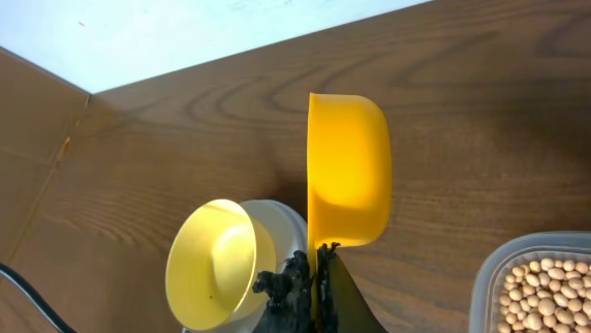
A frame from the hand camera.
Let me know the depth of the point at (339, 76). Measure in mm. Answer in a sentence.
The distance between the lens and the point at (339, 76) is 427 mm.

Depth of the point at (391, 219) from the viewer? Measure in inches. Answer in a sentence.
The z-distance from the camera to the point at (391, 219) is 12.5 in.

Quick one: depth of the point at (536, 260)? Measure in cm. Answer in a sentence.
The point at (536, 260) lies at roughly 19.5 cm from the camera.

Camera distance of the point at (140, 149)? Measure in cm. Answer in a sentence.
The distance from the camera to the point at (140, 149) is 66.0 cm.

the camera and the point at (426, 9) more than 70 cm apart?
no

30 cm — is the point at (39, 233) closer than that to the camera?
no

